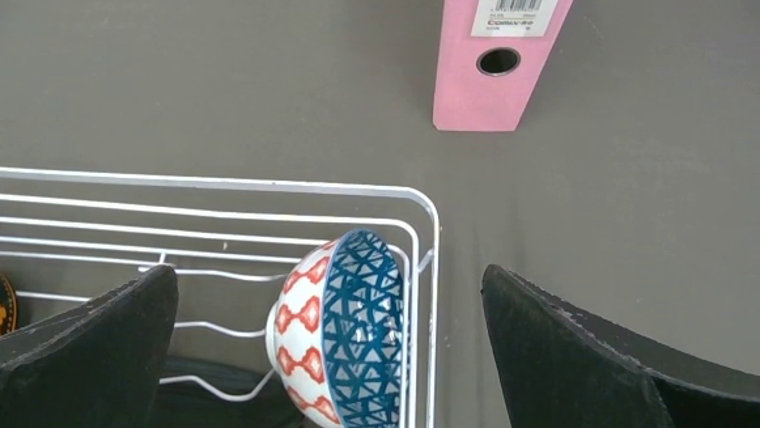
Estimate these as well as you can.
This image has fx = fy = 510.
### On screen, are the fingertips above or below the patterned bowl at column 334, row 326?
above

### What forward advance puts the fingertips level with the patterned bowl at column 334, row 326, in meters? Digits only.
0.057

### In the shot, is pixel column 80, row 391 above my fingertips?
no

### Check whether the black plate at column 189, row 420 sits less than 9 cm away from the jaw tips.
no

